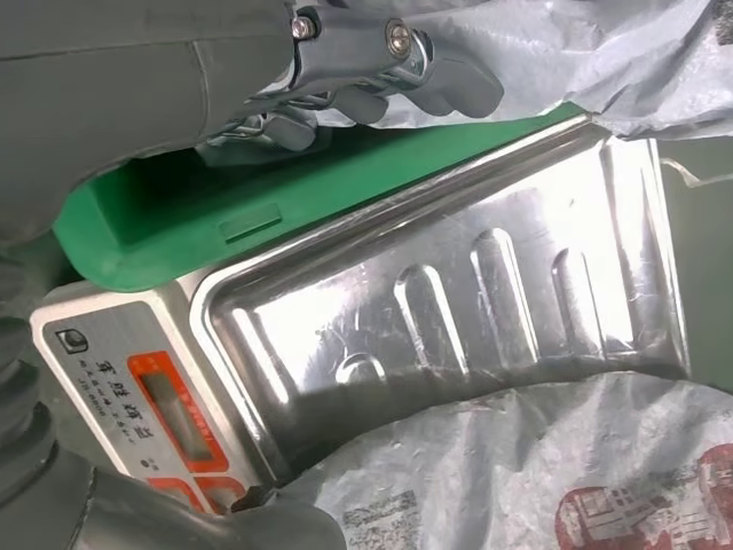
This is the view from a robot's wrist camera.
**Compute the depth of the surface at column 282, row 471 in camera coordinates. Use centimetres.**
Looks like 19.3 centimetres.

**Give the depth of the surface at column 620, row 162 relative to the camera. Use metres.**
Close to 0.221 metres.

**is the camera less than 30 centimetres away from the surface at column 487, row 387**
Yep

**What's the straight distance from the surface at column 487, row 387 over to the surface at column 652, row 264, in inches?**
Roughly 4.0 inches in a straight line.

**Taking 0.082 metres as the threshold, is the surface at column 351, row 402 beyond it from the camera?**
Yep

